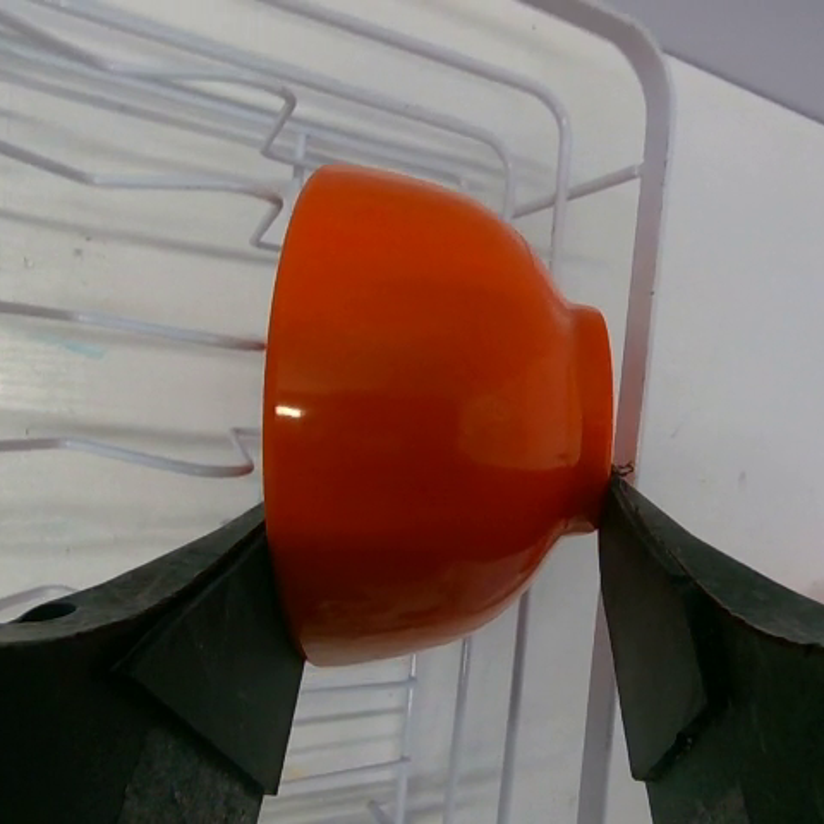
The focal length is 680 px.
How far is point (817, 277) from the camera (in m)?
0.38
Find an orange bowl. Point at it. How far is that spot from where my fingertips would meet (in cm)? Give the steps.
Where the fingertips would meet: at (459, 492), depth ~ 14.9 cm
Orange bowl: at (438, 387), depth ~ 10.7 cm
Forward = object depth - fingertip depth = 10.7 - 14.9 = -4.2 cm
Right of the fingertips ~ -0.2 cm
Down from the fingertips ~ -2.2 cm
Straight-line distance = sqrt(forward**2 + right**2 + down**2) = sqrt((-4.2)**2 + (-0.2)**2 + (-2.2)**2) = 4.7 cm
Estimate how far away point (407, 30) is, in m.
0.26
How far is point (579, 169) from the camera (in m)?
0.30
